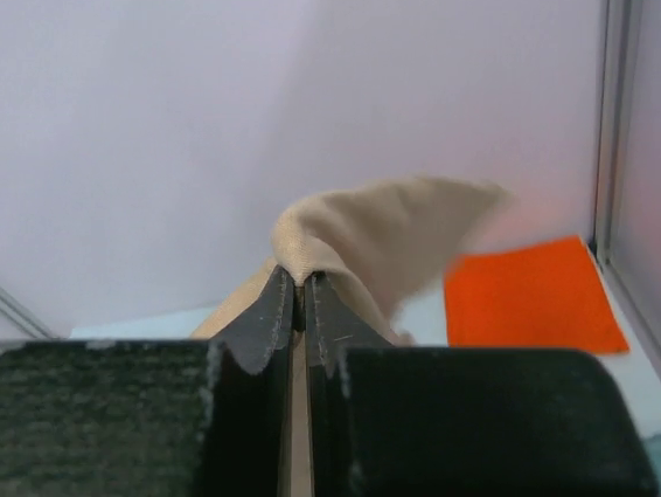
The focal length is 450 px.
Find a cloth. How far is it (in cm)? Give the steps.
Location: (538, 295)
Endpoints: (447, 304), (604, 294)
Size in the image = √((604 − 447)² + (304 − 294)²) = 157 px
Actual size ≈ 23.9 cm
Depth = focal length × actual size ÷ size in the image = 450 × 23.9 ÷ 157 = 68.5 cm
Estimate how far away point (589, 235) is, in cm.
77.8
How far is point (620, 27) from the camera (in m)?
0.532
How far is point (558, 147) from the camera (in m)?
0.679
